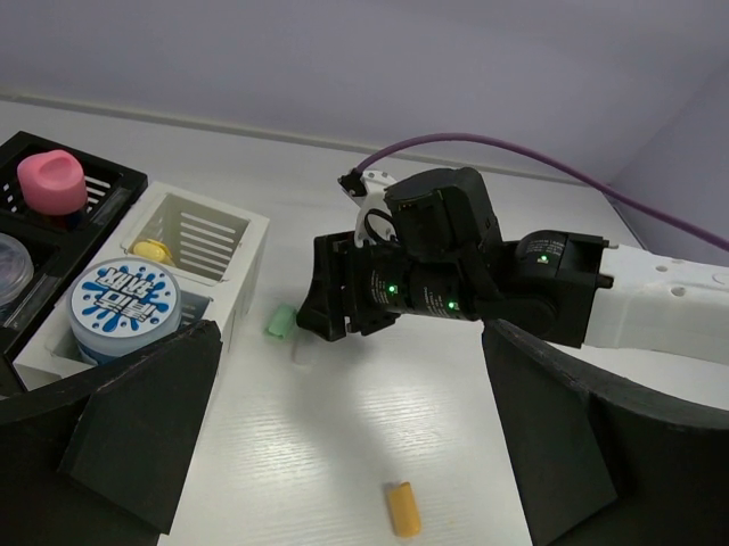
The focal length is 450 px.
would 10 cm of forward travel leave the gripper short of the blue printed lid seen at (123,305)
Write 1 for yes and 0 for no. 0
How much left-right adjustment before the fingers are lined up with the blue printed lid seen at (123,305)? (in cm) left: 14.4
